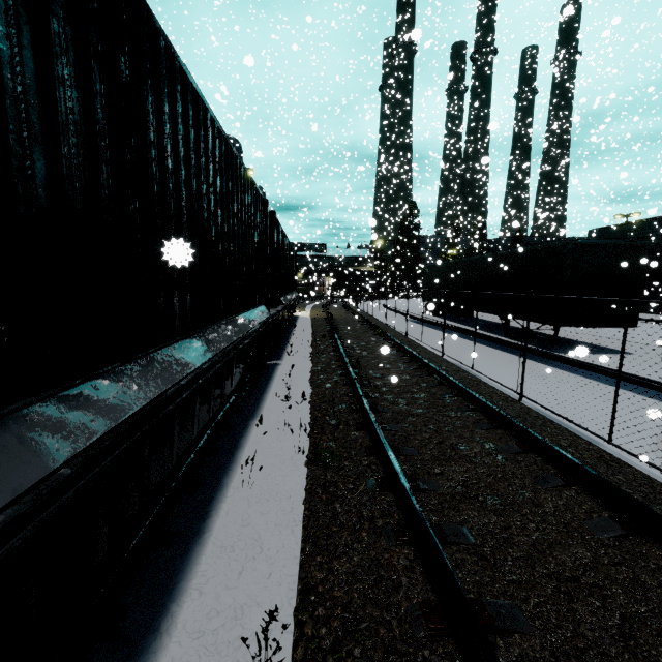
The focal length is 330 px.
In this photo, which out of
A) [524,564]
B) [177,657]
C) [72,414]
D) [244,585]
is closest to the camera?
[72,414]

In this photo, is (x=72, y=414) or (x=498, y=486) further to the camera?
(x=498, y=486)

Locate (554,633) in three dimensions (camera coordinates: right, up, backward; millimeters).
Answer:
(1436, -1941, -2123)

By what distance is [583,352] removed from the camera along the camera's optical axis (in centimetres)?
412

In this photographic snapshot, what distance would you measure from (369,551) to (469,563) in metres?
0.79

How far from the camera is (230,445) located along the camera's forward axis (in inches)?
172

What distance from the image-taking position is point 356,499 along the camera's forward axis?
11.2ft

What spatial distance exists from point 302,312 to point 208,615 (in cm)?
2265

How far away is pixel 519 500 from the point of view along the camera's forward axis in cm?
344

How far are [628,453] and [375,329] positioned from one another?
1032cm

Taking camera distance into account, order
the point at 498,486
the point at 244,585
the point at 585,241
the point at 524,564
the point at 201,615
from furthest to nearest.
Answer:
the point at 585,241 > the point at 498,486 > the point at 524,564 > the point at 244,585 > the point at 201,615

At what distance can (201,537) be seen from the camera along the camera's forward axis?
9.25 ft

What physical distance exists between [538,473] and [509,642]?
7.60ft

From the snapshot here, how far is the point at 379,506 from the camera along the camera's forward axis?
328 centimetres

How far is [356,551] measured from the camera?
2.77 metres

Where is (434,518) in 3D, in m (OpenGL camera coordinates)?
(0.98, -1.78, -3.13)

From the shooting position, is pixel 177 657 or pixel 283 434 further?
pixel 283 434

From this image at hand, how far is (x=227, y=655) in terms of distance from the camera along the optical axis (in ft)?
6.54

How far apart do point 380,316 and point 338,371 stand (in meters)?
16.6

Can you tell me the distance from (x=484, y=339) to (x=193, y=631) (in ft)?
49.2

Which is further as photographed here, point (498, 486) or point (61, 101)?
point (498, 486)

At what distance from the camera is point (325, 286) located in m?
68.7

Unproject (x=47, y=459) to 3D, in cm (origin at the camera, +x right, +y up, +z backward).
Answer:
(-108, -49, -126)
